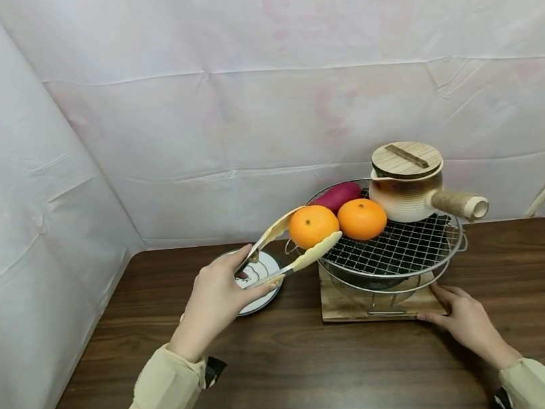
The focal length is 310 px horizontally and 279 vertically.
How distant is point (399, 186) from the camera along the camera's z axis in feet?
1.530

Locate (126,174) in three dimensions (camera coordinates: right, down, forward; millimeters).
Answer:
(-274, -63, 598)

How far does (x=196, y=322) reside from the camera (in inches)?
14.25

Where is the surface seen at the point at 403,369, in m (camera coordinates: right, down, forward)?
(0.206, 0.286, 0.489)

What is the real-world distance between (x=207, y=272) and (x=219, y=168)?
0.849ft

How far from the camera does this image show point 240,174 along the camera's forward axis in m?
0.601

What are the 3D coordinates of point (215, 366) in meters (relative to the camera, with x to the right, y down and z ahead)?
(-0.070, 0.223, 0.399)

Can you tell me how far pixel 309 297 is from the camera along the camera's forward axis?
625mm

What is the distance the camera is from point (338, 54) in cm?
43.3

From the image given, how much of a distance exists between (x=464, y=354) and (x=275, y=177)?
1.491ft

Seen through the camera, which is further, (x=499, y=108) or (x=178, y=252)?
(x=178, y=252)

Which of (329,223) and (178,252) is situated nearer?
(329,223)

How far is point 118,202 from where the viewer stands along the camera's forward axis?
2.156 ft

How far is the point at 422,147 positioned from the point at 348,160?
0.140 meters

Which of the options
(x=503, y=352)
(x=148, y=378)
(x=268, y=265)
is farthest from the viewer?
(x=268, y=265)

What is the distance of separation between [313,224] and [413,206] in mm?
162

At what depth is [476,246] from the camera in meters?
0.652

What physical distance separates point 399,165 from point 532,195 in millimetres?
399

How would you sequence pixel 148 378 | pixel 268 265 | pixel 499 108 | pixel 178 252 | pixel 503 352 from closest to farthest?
pixel 148 378 → pixel 503 352 → pixel 499 108 → pixel 268 265 → pixel 178 252

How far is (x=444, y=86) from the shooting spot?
465 mm

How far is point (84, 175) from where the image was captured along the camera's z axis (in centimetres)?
56.1

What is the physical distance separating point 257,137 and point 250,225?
25.3cm
